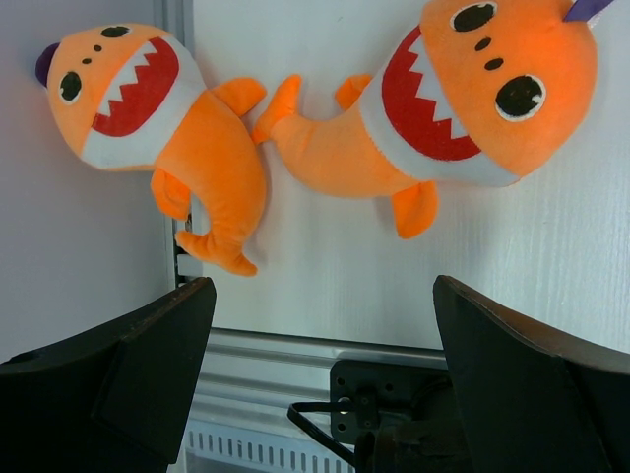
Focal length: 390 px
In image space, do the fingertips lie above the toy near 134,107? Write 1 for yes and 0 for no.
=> 0
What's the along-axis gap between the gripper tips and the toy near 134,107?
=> roughly 16.1 centimetres
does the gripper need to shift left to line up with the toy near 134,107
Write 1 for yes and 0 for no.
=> 1
